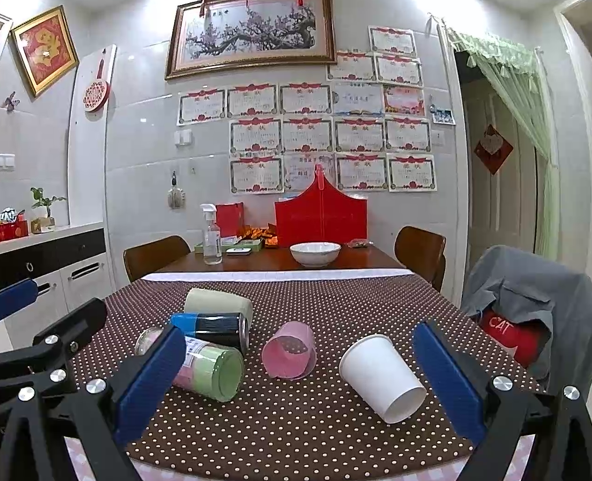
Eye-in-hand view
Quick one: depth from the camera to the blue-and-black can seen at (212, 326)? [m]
0.371 m
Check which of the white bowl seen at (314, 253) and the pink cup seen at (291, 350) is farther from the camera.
the white bowl
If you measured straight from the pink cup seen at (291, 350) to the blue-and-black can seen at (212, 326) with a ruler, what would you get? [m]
0.116 m
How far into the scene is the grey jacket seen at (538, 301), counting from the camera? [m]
0.486 m
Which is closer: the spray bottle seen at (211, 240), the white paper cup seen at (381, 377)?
the white paper cup
